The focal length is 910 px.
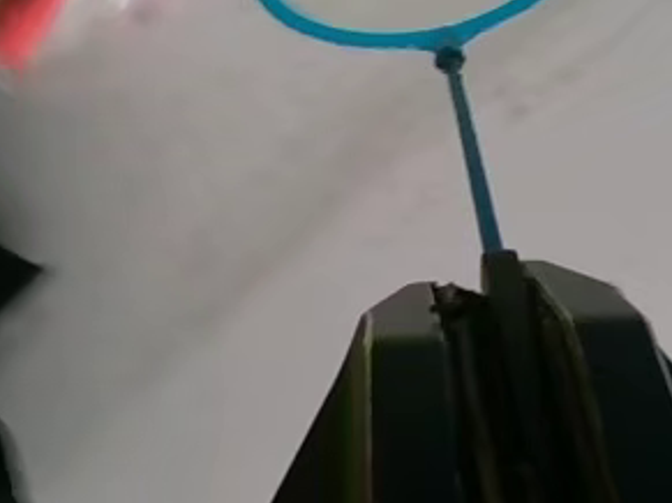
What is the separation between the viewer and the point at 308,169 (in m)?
0.85

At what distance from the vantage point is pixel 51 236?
2.960 ft

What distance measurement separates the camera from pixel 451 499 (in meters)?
0.06

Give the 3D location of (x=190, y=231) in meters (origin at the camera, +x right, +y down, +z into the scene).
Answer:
(-0.140, -0.018, 0.889)

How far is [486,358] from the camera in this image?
7.8 cm

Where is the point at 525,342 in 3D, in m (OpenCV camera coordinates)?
(0.016, 0.008, 0.077)

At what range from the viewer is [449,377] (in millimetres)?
71

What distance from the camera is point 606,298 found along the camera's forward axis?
0.08 metres

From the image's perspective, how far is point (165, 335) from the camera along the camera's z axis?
0.92 m

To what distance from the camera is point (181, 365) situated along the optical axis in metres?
0.92

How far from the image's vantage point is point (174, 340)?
91.5 centimetres

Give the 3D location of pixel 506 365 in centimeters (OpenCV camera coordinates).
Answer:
(1.4, 1.0, 7.6)

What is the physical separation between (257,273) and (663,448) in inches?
32.75
